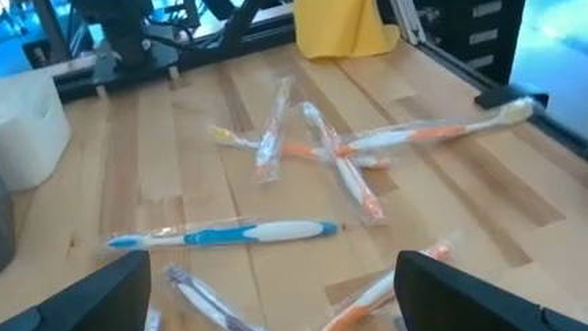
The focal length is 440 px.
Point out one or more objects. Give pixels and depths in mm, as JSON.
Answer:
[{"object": "blue-handled toothbrush", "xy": [224, 233], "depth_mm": 345}]

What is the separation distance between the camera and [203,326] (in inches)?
11.03

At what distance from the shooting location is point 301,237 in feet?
1.105

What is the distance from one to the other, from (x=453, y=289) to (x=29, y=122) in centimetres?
46.3

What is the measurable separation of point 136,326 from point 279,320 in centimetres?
20.4

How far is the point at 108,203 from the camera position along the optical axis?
40.6 centimetres

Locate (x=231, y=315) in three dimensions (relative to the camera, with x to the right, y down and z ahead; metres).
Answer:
(-0.040, 0.097, 0.278)

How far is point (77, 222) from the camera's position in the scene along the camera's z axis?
0.388 metres

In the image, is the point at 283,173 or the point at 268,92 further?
the point at 268,92

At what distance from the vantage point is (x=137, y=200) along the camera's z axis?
404 millimetres

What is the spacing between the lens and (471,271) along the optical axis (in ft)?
0.972

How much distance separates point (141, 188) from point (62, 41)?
1642mm

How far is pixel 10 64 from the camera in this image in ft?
10.533

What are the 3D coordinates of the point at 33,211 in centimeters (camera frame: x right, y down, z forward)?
(-25.9, 4.5, 41.0)

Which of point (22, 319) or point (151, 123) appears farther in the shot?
point (151, 123)

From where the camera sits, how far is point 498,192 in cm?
35.4

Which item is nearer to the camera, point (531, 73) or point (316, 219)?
point (316, 219)

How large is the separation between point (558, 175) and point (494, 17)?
44.3cm
